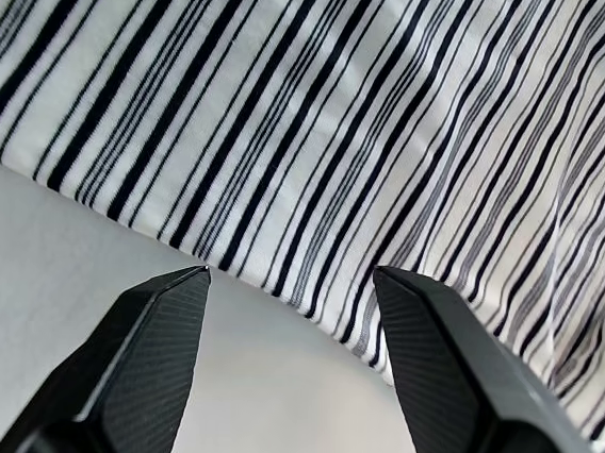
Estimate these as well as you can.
extra depth of point 221,21 over point 123,341	2 inches
extra depth of point 451,38 over point 273,82	1 inch
point 104,126 distance from lens	4 inches
estimated depth of point 115,96	4 inches
distance between point 221,21 and point 104,126	2 inches
point 174,63 camera distance	4 inches
